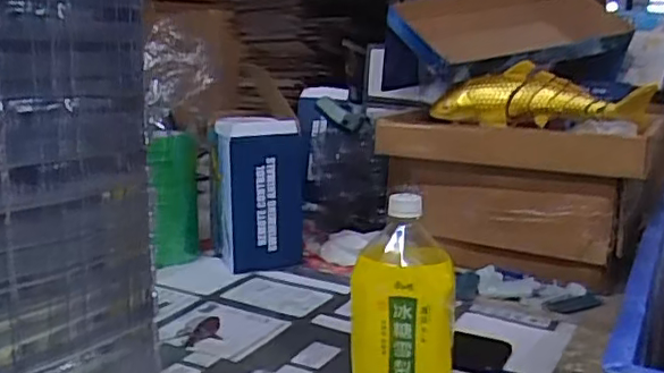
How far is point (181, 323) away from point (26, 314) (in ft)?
1.32

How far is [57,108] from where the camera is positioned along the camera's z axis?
450mm

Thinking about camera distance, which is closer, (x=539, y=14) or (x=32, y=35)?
(x=32, y=35)

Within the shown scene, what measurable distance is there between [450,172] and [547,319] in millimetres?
257

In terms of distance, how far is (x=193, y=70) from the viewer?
99.8cm

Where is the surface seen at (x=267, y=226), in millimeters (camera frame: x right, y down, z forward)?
(-97, 60, 1017)

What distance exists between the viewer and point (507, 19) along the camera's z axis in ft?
4.02

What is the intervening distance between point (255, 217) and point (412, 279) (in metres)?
0.43

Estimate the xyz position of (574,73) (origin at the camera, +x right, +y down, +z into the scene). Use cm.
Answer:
(40.1, -18.8, 114.5)

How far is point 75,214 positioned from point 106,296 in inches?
2.91

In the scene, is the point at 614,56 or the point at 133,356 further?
the point at 614,56

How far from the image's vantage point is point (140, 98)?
51.8cm

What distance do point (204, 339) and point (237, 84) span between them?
0.75 metres

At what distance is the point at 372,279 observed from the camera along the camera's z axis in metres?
0.62

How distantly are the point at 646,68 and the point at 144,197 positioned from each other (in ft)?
3.60

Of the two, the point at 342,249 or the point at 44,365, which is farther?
the point at 342,249

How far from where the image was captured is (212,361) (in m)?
0.74

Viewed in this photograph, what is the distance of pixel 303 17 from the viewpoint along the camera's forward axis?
129.2 cm

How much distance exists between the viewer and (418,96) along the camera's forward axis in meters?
1.27

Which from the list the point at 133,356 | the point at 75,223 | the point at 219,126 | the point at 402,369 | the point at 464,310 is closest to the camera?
the point at 75,223

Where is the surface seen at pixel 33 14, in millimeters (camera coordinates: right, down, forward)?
(-191, -110, 427)

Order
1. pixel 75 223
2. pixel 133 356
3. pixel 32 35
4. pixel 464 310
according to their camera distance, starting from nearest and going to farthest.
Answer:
pixel 32 35 → pixel 75 223 → pixel 133 356 → pixel 464 310

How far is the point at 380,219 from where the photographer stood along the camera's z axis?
1.19 metres
